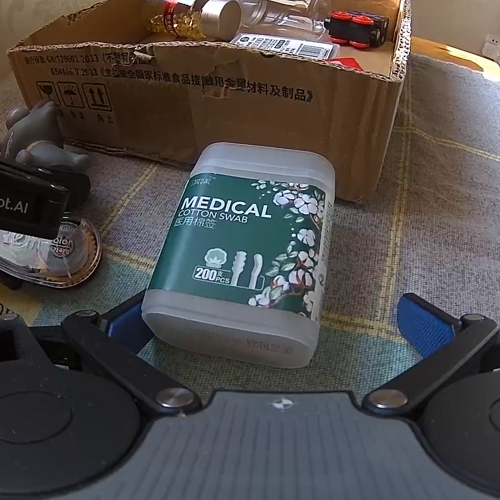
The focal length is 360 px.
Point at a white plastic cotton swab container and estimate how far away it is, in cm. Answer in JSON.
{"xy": [236, 287], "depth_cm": 11.5}
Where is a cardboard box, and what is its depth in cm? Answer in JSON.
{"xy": [155, 101], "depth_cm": 17.7}
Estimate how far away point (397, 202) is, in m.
0.200
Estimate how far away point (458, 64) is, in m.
0.352
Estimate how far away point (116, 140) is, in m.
0.211
